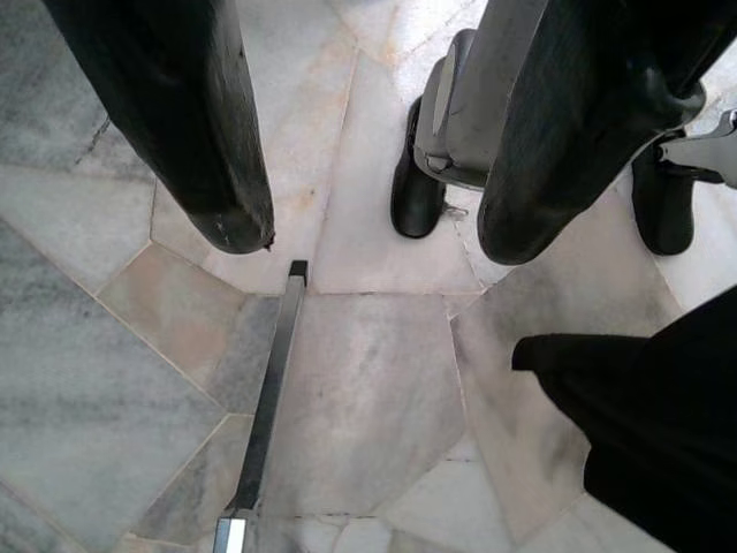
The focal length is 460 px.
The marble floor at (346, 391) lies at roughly 65 cm from the camera.
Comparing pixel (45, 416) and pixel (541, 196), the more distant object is pixel (45, 416).
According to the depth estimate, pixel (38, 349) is 63 cm from the camera.
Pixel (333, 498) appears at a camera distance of 64 cm.
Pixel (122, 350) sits 64 cm from the camera.
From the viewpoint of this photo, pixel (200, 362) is 64 cm away.
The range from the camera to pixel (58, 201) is 62 cm.
